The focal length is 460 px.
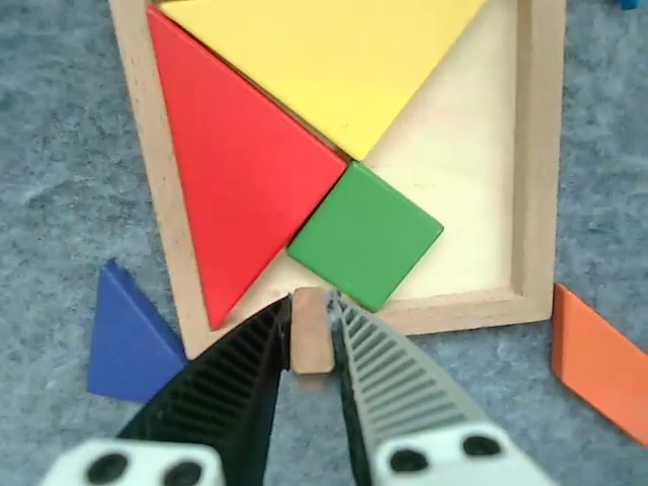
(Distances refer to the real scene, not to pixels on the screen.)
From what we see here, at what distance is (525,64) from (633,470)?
164mm

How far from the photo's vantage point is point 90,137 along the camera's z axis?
14.1 cm

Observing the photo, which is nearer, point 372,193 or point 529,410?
point 372,193

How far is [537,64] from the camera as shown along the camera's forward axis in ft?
0.426

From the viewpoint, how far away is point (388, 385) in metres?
0.093

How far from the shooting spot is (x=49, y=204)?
146 millimetres

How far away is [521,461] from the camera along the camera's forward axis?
0.071 metres

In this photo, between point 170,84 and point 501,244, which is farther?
point 501,244

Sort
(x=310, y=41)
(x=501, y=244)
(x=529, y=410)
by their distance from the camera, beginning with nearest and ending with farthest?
1. (x=310, y=41)
2. (x=501, y=244)
3. (x=529, y=410)

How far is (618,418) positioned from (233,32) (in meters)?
0.182

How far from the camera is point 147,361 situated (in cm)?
15.1

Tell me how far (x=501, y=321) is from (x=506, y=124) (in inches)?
2.51

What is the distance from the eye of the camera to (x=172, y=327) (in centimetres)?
15.8

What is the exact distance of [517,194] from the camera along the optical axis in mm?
144

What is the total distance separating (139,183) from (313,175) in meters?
0.056

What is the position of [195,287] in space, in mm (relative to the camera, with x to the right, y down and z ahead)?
(-41, 14, 146)

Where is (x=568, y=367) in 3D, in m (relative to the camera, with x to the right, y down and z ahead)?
(0.085, 0.043, 0.159)

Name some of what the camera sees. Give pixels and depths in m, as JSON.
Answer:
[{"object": "green square", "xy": [366, 234], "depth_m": 0.141}]
